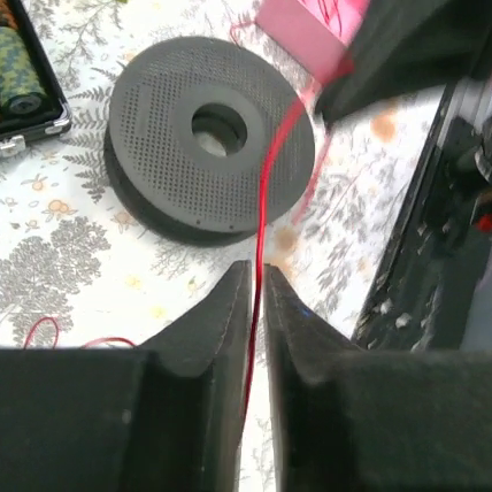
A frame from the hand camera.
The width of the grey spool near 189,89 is 143mm.
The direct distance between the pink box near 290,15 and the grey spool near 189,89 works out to 184mm.
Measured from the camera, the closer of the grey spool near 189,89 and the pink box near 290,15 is the grey spool.
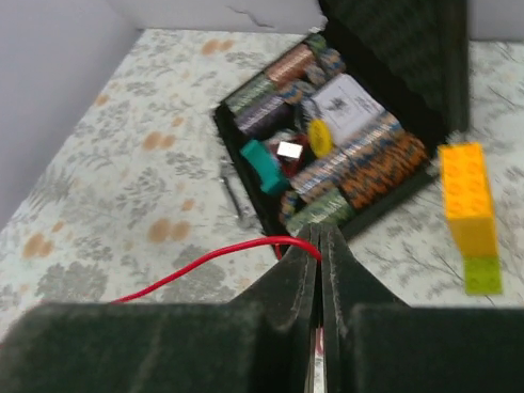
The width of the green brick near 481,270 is 31mm.
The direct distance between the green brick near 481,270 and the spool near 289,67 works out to 361mm.
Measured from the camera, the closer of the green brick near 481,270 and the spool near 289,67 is the green brick.
